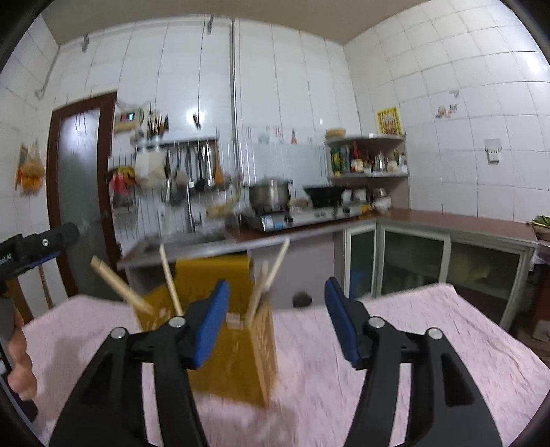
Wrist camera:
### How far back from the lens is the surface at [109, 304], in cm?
40.1 centimetres

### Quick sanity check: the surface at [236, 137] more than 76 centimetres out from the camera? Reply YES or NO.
YES

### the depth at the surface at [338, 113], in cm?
181.1 centimetres

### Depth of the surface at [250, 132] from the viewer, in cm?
147.6 centimetres

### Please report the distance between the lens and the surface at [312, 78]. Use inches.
64.7 inches

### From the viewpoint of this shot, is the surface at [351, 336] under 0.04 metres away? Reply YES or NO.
NO

